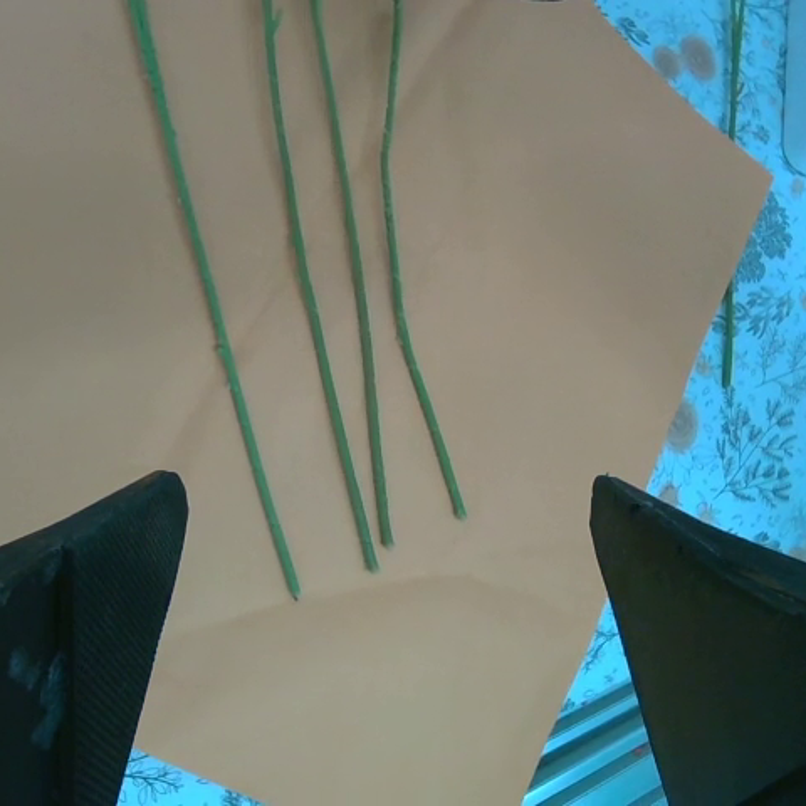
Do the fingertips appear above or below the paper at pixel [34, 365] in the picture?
Below

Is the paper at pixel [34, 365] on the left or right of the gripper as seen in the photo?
Left

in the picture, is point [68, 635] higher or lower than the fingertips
Lower

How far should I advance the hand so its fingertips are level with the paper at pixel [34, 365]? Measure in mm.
124 mm

